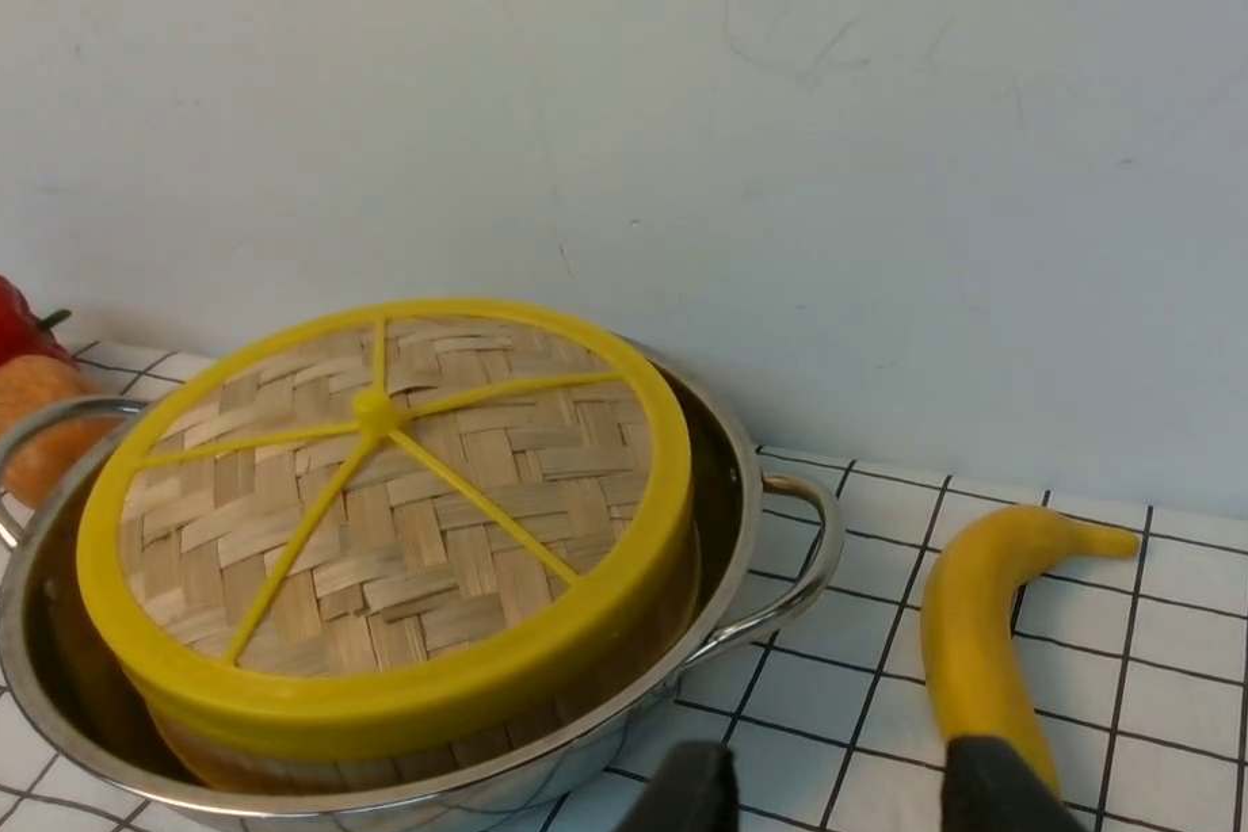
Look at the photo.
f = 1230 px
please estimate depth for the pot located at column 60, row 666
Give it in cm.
43.2 cm

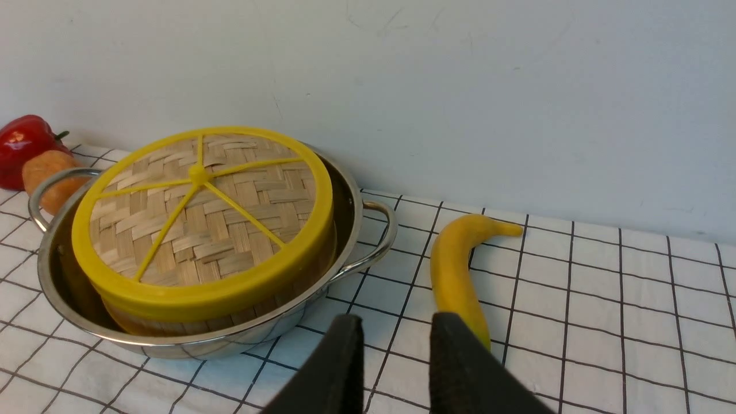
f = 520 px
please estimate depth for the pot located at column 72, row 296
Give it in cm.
42.0 cm

